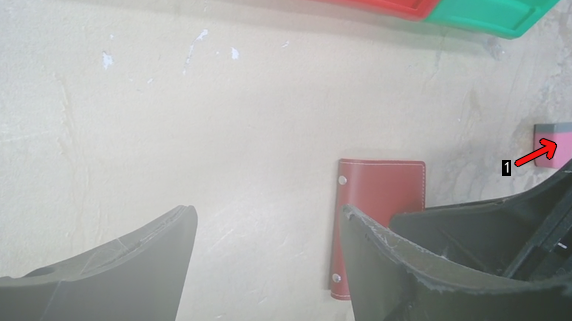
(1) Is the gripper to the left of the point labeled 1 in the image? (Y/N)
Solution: Y.
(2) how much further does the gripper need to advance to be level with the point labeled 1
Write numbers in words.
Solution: One hundred sixty-three millimetres.
